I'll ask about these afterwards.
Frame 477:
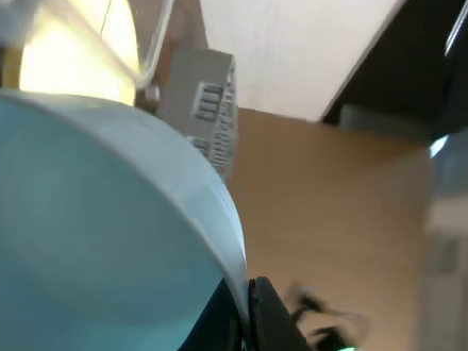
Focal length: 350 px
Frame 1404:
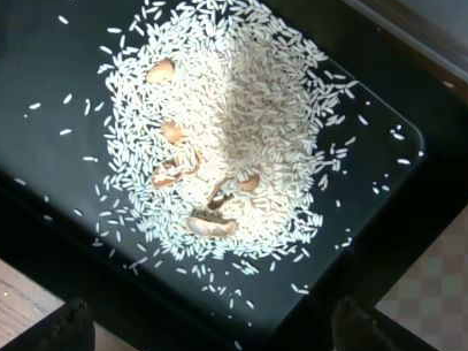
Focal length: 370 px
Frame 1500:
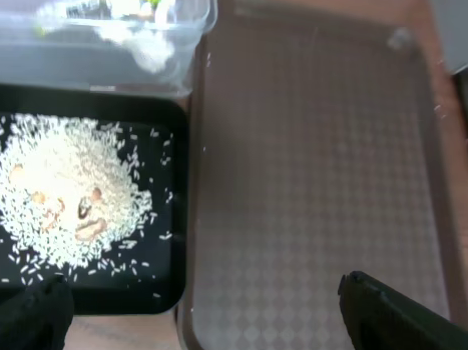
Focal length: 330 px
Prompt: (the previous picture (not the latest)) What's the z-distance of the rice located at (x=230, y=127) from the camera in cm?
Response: 20 cm

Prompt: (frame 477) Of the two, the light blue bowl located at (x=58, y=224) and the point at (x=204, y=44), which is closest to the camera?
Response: The light blue bowl located at (x=58, y=224)

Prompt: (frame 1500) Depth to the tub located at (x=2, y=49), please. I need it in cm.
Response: 25 cm

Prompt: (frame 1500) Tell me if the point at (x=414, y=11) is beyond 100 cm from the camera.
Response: No

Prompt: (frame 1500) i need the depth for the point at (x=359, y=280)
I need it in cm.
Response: 9 cm

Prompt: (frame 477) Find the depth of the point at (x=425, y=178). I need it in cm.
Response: 119 cm

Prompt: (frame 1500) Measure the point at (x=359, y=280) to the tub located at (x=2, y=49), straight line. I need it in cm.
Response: 31 cm

